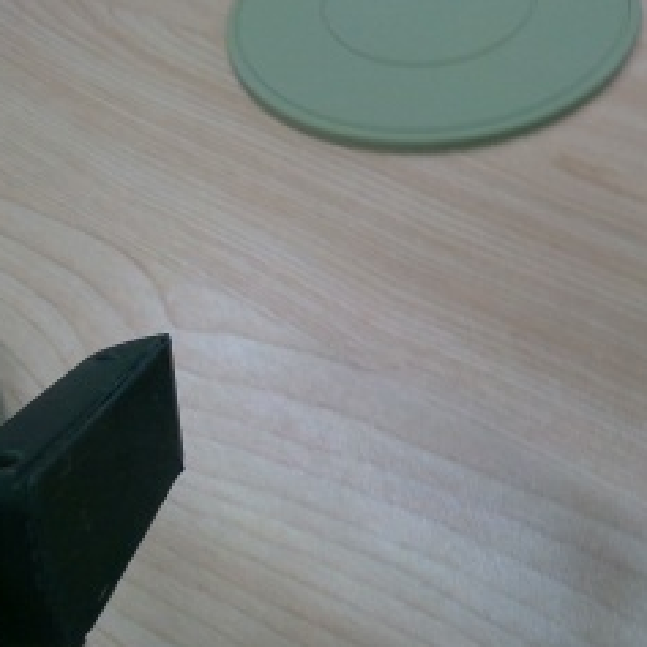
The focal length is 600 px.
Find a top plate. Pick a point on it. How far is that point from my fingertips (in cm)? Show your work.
Where the fingertips would meet: at (430, 356), depth: about 11.2 cm
Top plate: at (391, 69), depth: about 22.0 cm
Forward = object depth - fingertip depth = 22.0 - 11.2 = 10.8 cm
Right of the fingertips: about -0.6 cm
Down from the fingertips: about -10.0 cm
Total distance = sqrt(forward^2 + right^2 + down^2) = sqrt(10.8^2 + (-0.6)^2 + (-10.0)^2) = 14.7 cm
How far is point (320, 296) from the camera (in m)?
0.17
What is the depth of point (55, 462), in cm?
6.1
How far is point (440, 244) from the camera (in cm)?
17.7
